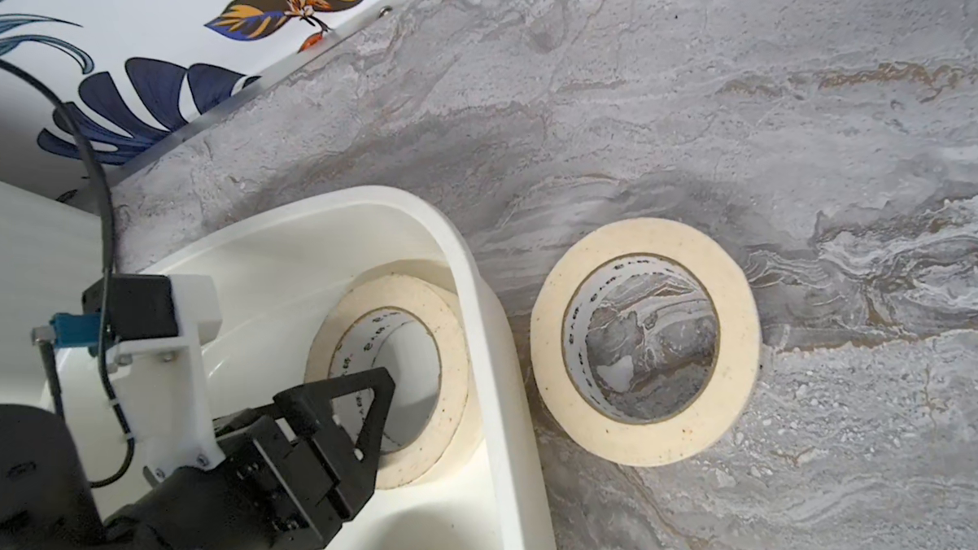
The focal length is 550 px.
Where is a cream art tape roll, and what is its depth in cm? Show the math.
Location: (645, 246)
Edge pixels: (530, 342), (760, 342)
Apparent size = 760 - 530 = 230 px
Actual size ≈ 11.5 cm
Distance from the camera = focal length · actual size / apparent size = 550 · 11.5 / 230 = 27.5 cm
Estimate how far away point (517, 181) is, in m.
0.359
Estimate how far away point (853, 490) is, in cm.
25.9
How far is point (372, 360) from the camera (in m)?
0.366
